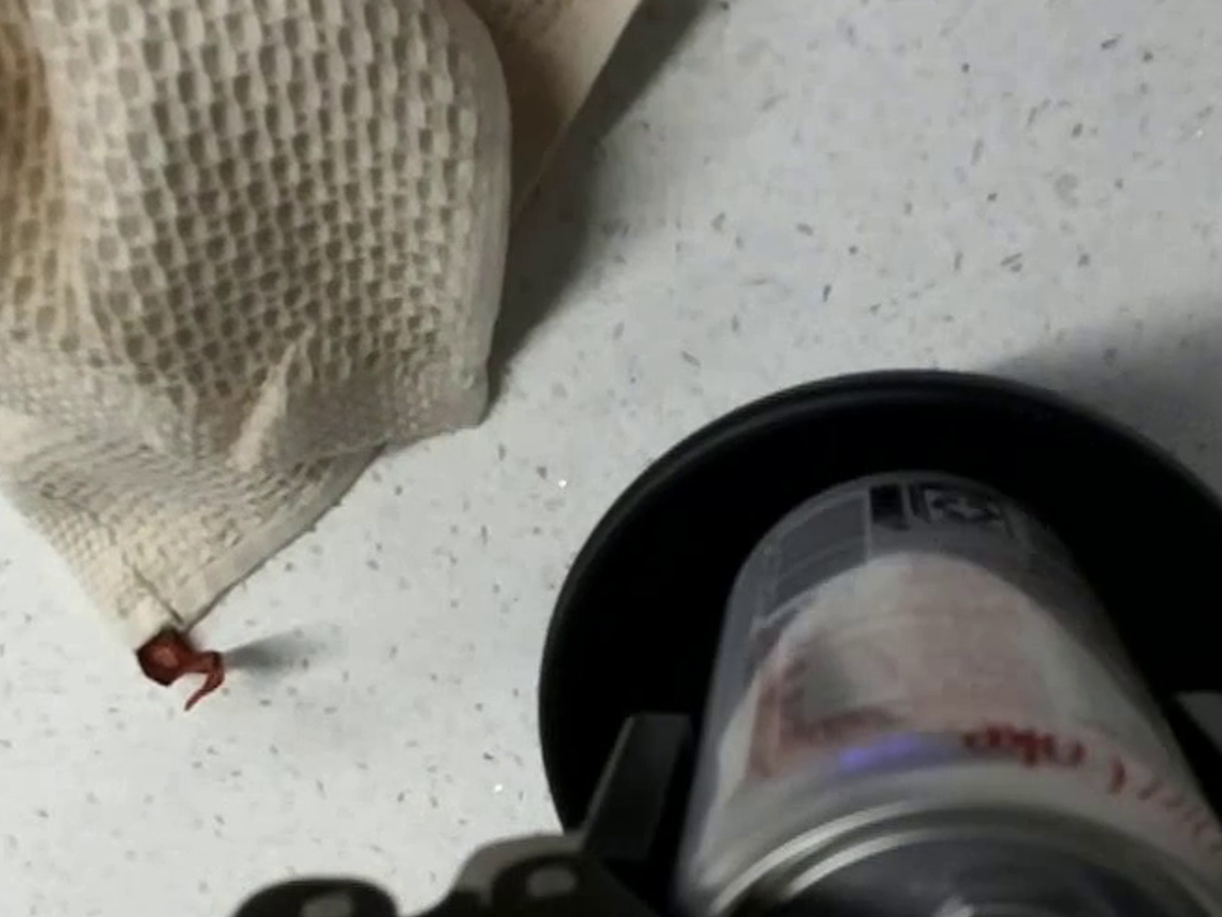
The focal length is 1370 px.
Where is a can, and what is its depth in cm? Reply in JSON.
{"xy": [921, 681], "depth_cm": 13.9}
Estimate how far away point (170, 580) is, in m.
0.298
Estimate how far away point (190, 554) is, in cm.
29.2
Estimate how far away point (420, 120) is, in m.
0.205
